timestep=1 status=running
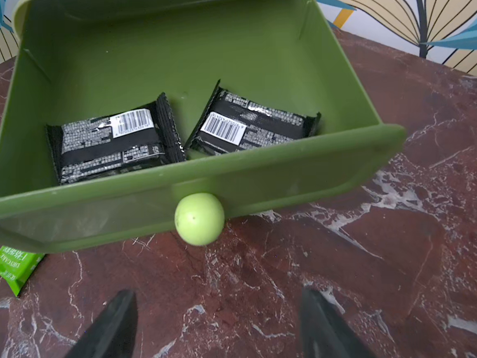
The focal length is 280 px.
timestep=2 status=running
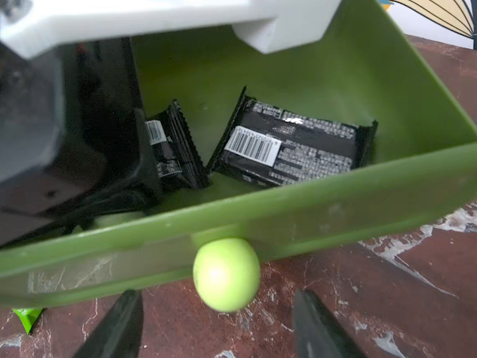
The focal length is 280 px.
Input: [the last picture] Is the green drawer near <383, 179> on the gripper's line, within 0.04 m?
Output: no
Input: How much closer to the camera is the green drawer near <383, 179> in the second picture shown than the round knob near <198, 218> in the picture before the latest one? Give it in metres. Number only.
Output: 0.049
